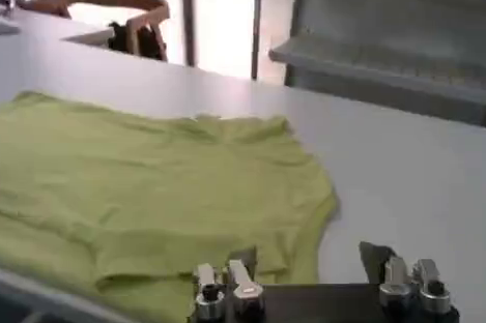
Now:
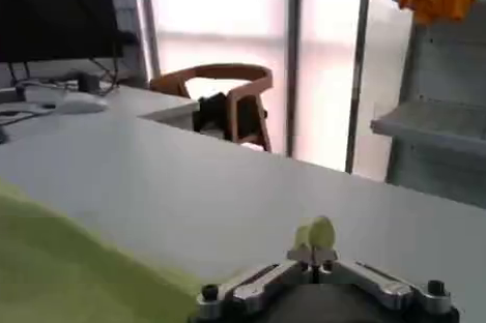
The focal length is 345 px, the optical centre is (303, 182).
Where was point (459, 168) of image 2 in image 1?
[339, 92]
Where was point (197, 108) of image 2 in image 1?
[113, 35]
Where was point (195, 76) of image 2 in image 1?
[78, 1]
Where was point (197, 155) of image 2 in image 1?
[141, 71]
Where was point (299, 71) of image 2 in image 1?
[195, 2]
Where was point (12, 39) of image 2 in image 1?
out of view
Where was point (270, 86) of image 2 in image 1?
[168, 16]
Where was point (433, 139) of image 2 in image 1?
[318, 65]
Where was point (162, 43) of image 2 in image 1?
out of view
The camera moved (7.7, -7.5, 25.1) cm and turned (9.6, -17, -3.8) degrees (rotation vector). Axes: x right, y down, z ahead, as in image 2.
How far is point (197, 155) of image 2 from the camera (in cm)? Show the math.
Match in image 1: (141, 71)
Lens distortion: small
Without the rotation = (141, 71) rotated by (-9.6, 17, 3.8) degrees = (262, 133)
Shift in x = 262 - 197 = 65 px
Pixels from centre = 262 - 303 = -41 px
Depth = (focal length * move right - pixels from centre * move ahead) / shift = (345 * 7.7 - (-41) * 25.1) / 65 = (2656.5 - (-1029.1)) / 65 = 3685.6 / 65 = 56.7 cm
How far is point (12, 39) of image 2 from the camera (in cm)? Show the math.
Match in image 1: out of view, so can't triangulate
Depth by eye: about 89.1 cm
